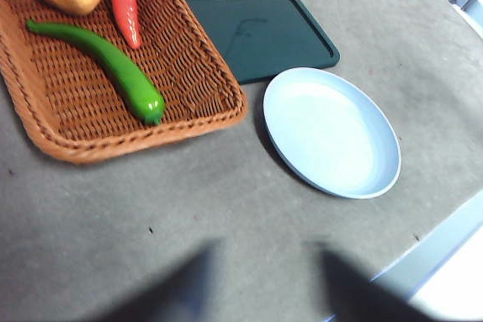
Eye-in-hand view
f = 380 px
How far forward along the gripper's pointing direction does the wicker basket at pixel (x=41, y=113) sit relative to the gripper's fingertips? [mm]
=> 178 mm
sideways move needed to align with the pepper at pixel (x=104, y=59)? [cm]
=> 15.7 cm left
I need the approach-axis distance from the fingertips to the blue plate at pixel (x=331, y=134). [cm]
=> 37.3 cm
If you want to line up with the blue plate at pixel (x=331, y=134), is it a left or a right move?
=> right
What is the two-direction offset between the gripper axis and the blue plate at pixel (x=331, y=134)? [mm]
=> 85 mm right, then 57 mm down
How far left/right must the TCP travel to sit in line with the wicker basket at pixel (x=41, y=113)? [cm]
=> 17.3 cm left
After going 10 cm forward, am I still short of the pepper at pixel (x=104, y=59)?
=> yep
